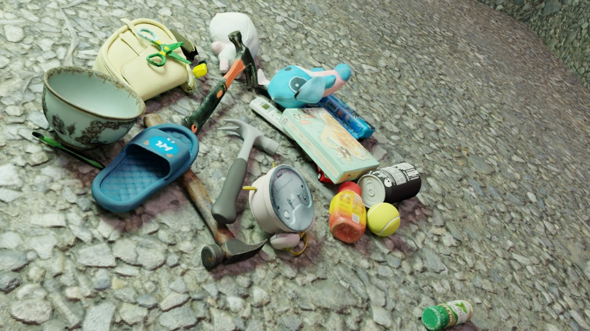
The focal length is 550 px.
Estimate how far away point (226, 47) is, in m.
1.275
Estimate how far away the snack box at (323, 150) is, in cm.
117.7
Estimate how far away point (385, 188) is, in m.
1.128
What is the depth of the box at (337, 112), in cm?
133.3
